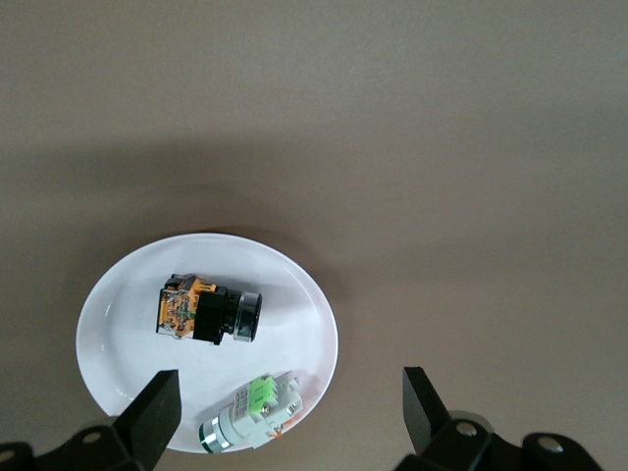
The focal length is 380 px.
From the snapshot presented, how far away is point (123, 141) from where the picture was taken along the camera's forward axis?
0.789ft

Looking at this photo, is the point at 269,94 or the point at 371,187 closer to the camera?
the point at 269,94

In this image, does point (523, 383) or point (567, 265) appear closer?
point (567, 265)

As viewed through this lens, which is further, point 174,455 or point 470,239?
point 174,455

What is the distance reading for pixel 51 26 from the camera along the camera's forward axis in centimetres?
21.7

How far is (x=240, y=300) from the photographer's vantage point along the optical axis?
10.08 inches

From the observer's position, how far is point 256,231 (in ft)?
0.882

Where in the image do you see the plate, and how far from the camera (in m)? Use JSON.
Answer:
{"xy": [118, 335], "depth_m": 0.278}

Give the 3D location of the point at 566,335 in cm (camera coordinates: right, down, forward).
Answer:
(21.8, 8.6, 32.8)

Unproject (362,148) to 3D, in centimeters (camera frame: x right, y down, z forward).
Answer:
(3.2, -6.0, 25.9)

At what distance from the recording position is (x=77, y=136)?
0.237 metres

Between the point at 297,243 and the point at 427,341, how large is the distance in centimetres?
13.9

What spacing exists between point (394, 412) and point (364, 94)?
26.4cm

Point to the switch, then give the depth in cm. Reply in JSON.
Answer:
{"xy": [208, 311], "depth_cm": 24.9}

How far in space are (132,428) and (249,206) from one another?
0.169 metres

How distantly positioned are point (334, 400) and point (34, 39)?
1.070 feet

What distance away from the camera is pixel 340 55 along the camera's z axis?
0.240m

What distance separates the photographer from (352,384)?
1.042ft

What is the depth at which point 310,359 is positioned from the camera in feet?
0.988
